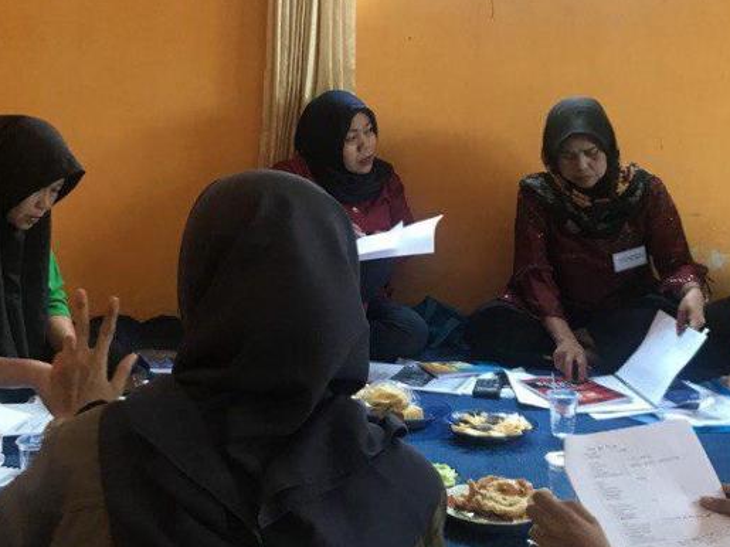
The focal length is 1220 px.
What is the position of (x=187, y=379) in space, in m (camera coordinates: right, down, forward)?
(-0.19, 0.11, 1.32)

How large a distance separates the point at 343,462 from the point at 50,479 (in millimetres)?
310

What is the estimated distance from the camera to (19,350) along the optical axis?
3215 mm

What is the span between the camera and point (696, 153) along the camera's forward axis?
14.8 feet

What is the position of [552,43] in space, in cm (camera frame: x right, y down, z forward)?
(69, -85, 446)

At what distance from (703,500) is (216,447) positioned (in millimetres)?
875

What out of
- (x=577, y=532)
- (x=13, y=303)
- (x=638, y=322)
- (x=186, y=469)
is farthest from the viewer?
(x=638, y=322)

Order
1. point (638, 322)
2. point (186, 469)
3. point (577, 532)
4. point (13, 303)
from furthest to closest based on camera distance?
1. point (638, 322)
2. point (13, 303)
3. point (577, 532)
4. point (186, 469)

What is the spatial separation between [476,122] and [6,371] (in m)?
2.17

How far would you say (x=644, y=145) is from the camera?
178 inches

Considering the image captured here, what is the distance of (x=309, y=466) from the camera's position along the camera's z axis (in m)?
1.28

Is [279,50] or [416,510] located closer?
[416,510]

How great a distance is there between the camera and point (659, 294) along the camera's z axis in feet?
13.5

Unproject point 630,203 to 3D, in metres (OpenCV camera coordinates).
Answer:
(0.90, -0.24, 4.15)

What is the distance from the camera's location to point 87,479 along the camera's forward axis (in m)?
1.30

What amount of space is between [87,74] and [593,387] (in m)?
2.15

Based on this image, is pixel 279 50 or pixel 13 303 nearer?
pixel 13 303

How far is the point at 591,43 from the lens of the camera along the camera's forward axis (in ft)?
14.6

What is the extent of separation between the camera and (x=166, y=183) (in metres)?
4.51

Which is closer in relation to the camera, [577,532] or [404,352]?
[577,532]

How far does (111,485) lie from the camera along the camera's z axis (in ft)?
4.19

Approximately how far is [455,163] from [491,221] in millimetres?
256
